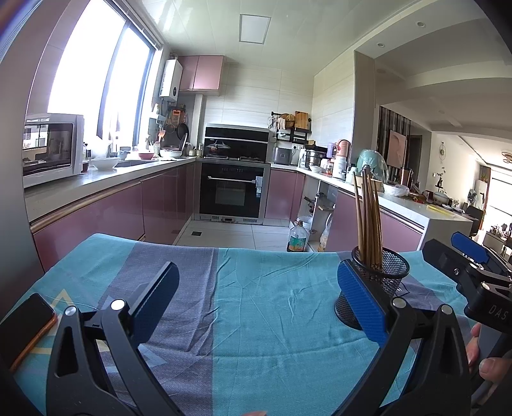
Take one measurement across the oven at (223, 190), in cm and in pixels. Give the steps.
Real size ≈ 84.8 cm
Endpoints: (199, 188), (266, 195)
Size in pixels = √((266 − 199)² + (195 − 188)²) = 67 px
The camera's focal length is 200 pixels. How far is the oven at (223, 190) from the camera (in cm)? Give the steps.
Depth = focal length × real size ÷ size in pixels = 200 × 84.8 ÷ 67 = 253.1 cm
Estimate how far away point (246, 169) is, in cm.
237.0
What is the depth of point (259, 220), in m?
2.586
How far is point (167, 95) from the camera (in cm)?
196.3
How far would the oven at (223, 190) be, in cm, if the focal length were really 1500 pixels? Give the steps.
Depth = focal length × real size ÷ size in pixels = 1500 × 84.8 ÷ 67 = 1898.5 cm
